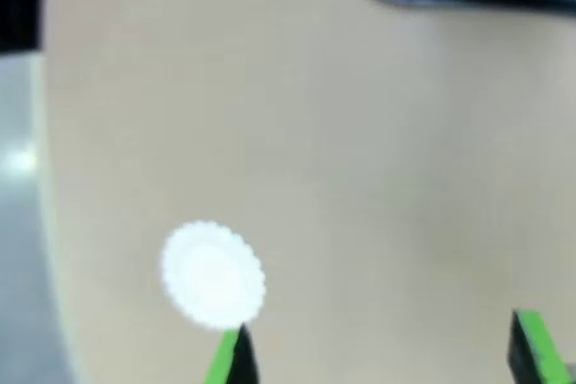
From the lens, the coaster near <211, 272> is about 389 millimetres away.
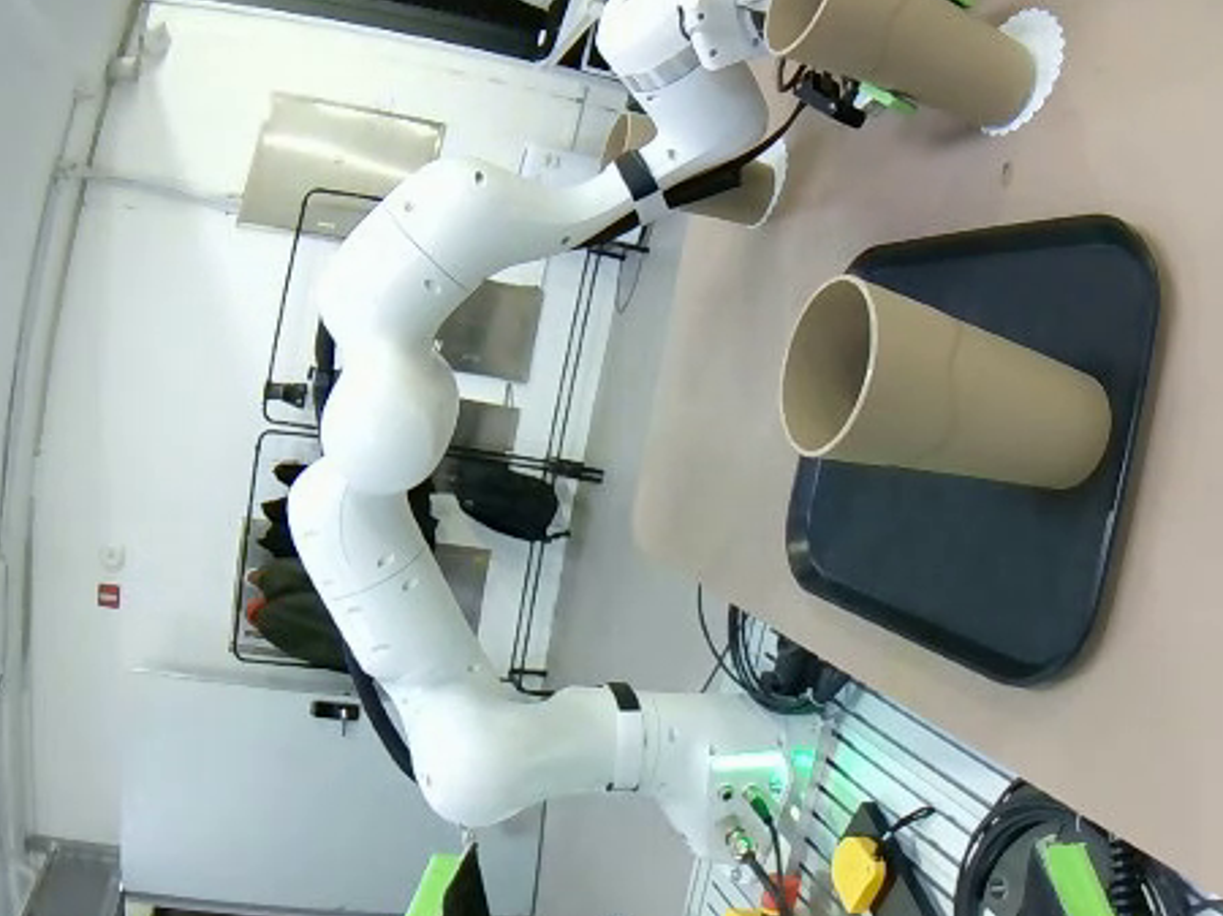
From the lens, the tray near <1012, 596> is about 548 millimetres away.
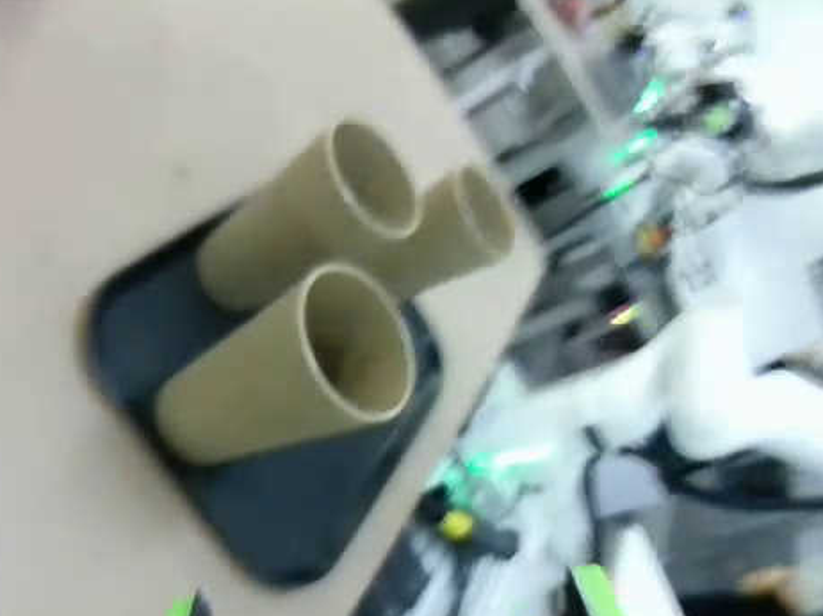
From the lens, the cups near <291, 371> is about 320 millimetres away.
